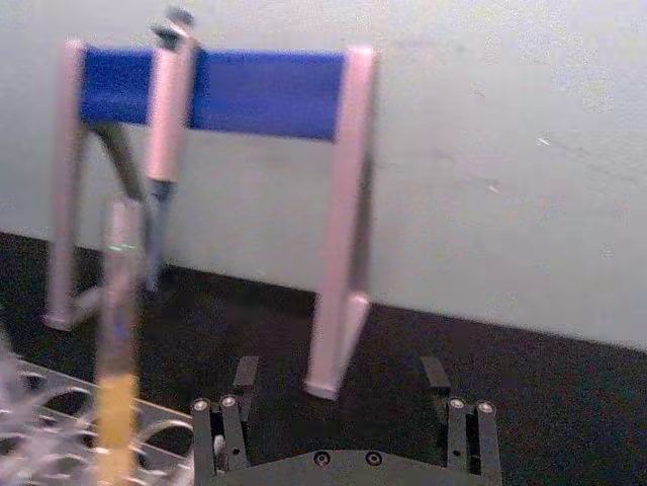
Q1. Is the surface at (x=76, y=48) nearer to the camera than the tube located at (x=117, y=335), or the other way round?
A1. the tube located at (x=117, y=335)

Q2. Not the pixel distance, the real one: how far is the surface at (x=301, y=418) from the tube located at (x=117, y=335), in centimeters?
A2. 16.7 cm

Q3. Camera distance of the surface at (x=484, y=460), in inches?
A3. 4.5 in

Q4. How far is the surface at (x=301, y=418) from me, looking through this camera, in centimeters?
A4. 31.5 cm

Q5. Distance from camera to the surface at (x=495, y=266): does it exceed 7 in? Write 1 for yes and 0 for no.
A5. 1

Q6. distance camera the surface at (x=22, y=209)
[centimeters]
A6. 61.4 cm

